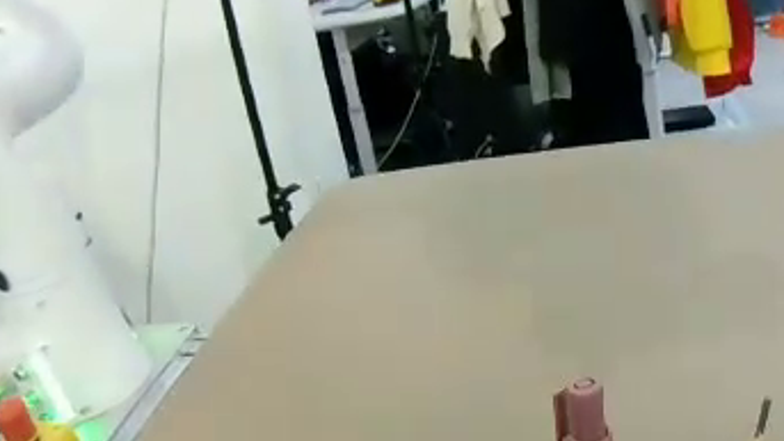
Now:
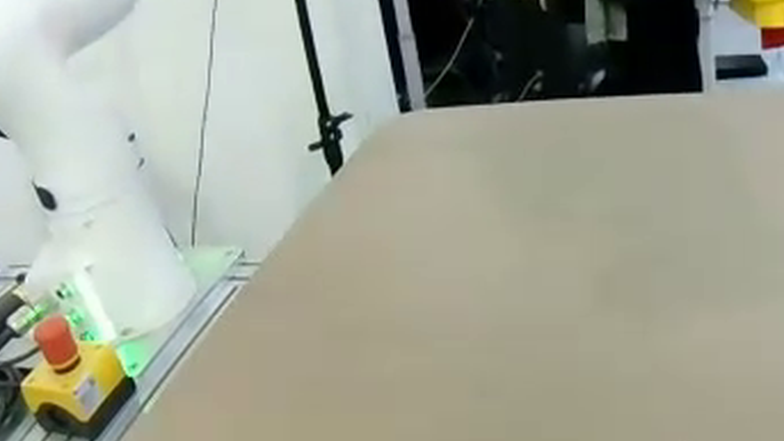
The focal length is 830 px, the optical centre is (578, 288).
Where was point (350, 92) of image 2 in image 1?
[298, 164]
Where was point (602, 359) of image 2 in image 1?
[552, 407]
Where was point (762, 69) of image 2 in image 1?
[709, 119]
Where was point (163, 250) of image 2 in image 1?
[117, 328]
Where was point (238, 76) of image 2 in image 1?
[188, 154]
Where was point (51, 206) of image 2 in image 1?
[4, 288]
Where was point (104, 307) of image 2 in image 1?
[61, 387]
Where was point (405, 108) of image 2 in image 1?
[355, 176]
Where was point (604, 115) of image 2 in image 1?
[546, 168]
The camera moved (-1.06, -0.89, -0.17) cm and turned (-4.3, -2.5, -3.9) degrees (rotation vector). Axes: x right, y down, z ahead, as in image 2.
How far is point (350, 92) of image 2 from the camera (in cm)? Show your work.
In image 1: (298, 164)
Lens distortion: too large to triangulate
Depth: about 193.7 cm
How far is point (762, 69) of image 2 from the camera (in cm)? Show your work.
In image 1: (709, 119)
Lens distortion: too large to triangulate
Depth: about 309.3 cm
